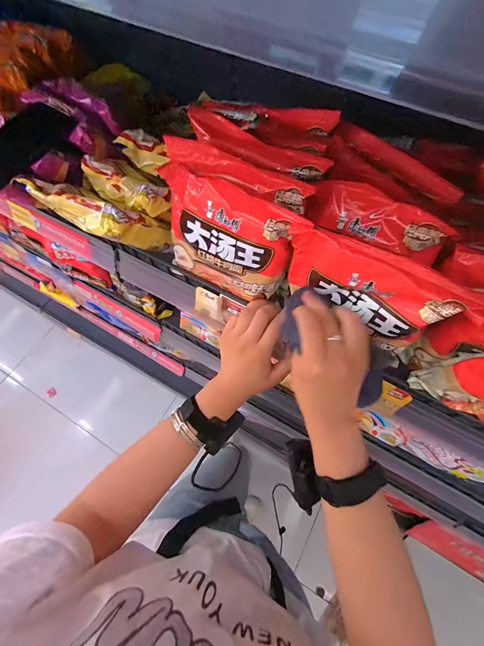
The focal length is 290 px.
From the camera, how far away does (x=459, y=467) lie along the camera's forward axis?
509 mm

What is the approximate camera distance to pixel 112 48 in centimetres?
56.7

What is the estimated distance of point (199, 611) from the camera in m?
0.261

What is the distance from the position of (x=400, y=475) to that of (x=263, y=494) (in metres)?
0.595

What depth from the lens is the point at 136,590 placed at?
252mm

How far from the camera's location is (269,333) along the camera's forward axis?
13.61 inches

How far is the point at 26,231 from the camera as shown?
71.5 cm

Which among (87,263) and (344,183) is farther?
(87,263)

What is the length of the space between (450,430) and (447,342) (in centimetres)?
25.8

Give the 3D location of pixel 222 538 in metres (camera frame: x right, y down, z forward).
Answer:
(-0.031, 0.331, 0.447)

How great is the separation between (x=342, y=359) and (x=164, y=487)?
11.01 inches

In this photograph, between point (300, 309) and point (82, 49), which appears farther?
point (82, 49)

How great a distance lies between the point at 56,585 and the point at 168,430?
0.561 feet

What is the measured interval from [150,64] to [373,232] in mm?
643

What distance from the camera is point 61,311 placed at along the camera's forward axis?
155.7cm

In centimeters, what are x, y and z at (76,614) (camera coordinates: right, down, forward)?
(-13.0, 22.9, 22.8)

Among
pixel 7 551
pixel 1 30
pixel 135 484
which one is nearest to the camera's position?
pixel 7 551

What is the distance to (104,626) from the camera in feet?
0.711

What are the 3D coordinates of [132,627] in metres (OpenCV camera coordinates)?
(-0.082, 0.227, 0.218)

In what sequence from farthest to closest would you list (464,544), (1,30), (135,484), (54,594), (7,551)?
(464,544)
(1,30)
(135,484)
(7,551)
(54,594)

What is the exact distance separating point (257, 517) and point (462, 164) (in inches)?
53.35

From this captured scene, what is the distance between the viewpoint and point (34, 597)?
227 millimetres

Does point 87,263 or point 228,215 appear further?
point 87,263
